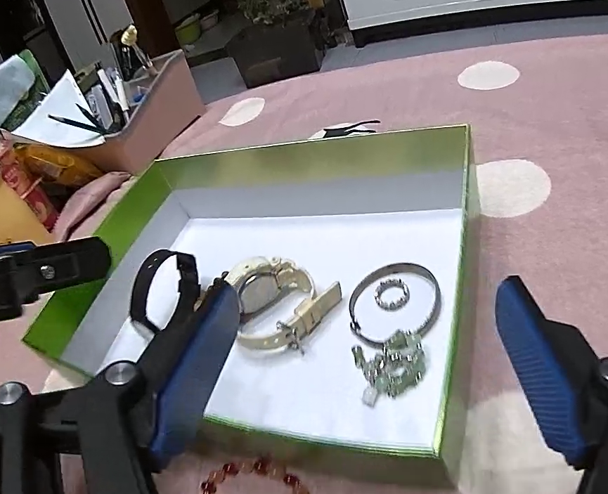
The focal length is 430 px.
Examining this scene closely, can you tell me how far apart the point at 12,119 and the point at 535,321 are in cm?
77.7

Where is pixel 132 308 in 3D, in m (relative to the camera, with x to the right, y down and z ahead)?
(-0.121, 0.047, 0.287)

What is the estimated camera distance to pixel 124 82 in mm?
539

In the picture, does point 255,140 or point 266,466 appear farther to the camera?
point 255,140

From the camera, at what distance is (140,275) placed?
0.291 m

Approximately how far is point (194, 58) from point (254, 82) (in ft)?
3.602

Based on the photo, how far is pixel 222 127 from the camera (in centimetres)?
55.4

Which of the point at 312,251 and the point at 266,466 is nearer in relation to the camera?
the point at 266,466

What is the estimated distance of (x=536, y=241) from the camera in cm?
25.8

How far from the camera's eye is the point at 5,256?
4.97 inches

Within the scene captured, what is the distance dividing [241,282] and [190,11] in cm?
337.5

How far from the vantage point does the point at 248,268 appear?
27.6 centimetres

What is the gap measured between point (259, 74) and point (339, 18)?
503mm

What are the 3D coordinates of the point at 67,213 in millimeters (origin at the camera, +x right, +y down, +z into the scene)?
(-310, -30, 503)

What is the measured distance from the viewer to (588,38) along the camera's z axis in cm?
40.6

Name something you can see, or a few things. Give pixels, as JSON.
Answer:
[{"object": "tangled silver chain", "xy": [394, 363]}]

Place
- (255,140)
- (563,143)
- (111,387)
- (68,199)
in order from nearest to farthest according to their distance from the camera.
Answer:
(111,387) → (563,143) → (255,140) → (68,199)

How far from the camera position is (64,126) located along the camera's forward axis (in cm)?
48.1
